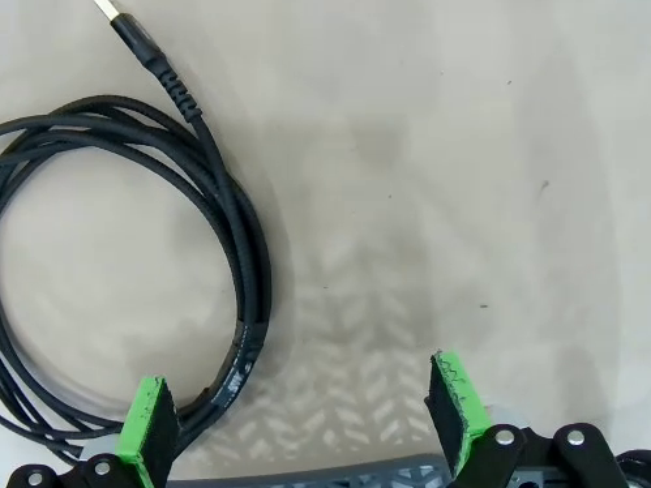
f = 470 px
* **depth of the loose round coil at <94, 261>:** 18.4 centimeters
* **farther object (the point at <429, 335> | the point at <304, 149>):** the point at <429, 335>
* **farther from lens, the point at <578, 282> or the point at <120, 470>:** the point at <578, 282>
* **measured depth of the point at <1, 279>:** 18.7 centimeters
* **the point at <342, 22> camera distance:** 15.4 centimeters
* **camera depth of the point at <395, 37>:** 15.6 centimeters
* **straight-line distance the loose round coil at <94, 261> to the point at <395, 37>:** 15.0 centimeters
